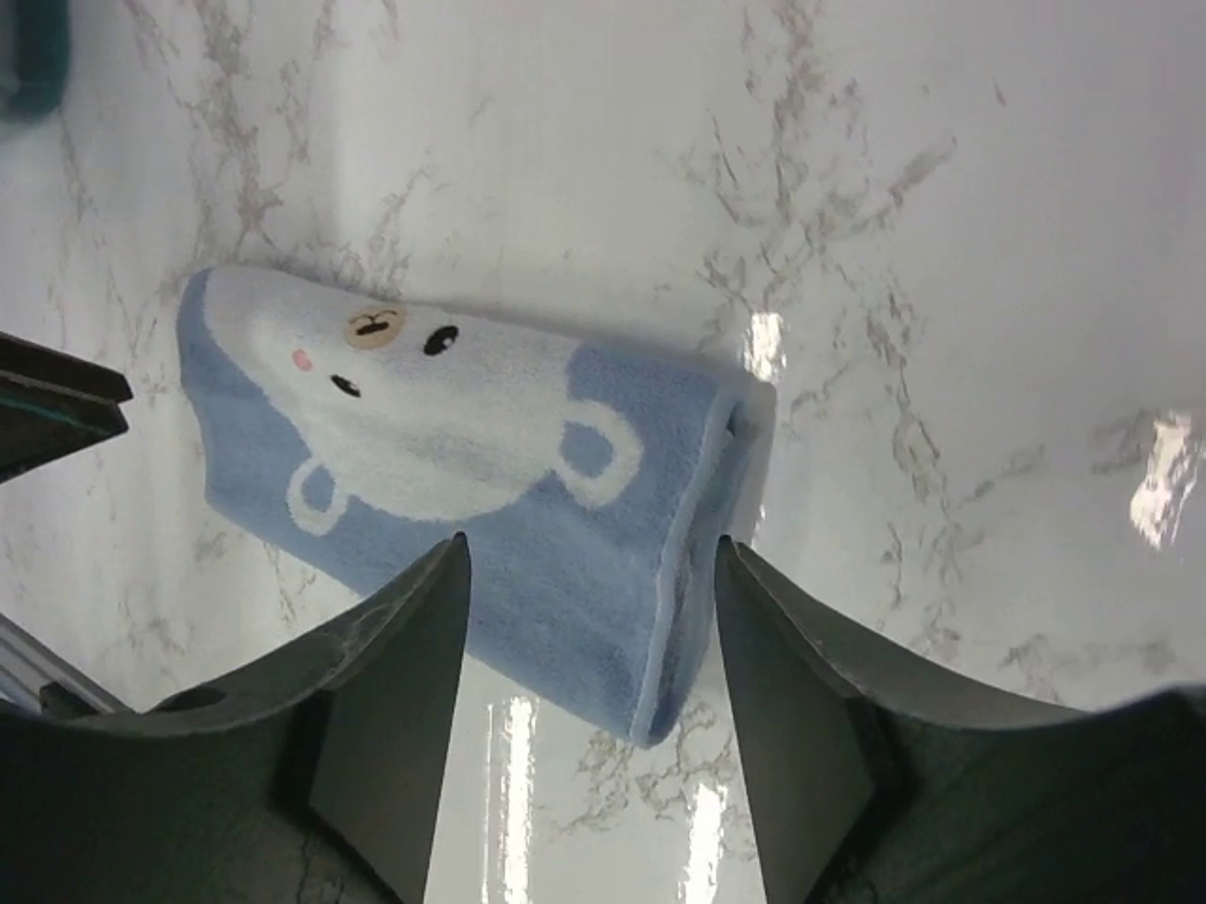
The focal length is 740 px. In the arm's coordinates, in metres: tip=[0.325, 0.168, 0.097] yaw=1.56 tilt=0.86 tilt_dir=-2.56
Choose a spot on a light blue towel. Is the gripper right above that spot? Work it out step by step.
Light blue towel: pixel (370, 432)
Spot straight below the gripper: (754, 475)
Gap right in the picture ≈ -0.152 m
Gap up in the picture ≈ 0.003 m
Picture right, in the arm's axes = (cos(yaw), sin(yaw)) = (cos(1.56), sin(1.56)) = (0.011, 1.000)
Picture up, in the arm's axes = (-sin(yaw), cos(yaw)) = (-1.000, 0.011)
Move = gap right · picture right + gap up · picture up = -0.152 · (0.011, 1.000) + 0.003 · (-1.000, 0.011) = (-0.005, -0.152) m
Goal = tip + move = (0.325, 0.168) + (-0.005, -0.152) = (0.320, 0.016) m
Distance to move = √((-0.005)² + (-0.152)²) = 0.152 m
Lined up (within 0.02 m)? 0.152 ≥ 0.02, so no
